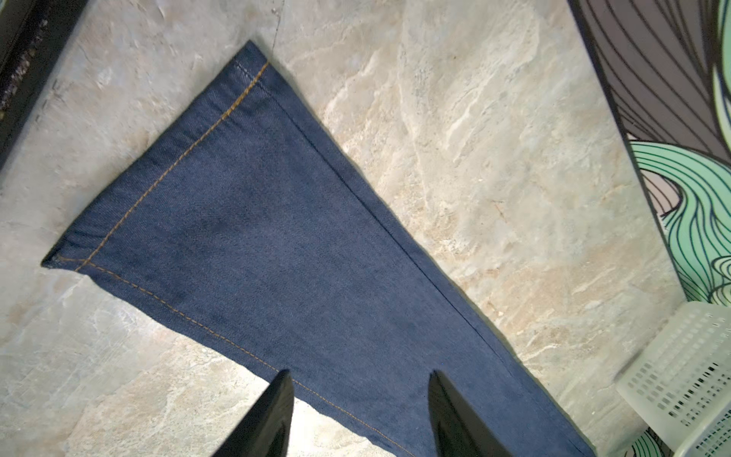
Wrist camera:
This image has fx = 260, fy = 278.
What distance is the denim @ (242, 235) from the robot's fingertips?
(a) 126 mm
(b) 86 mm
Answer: (a) 126 mm
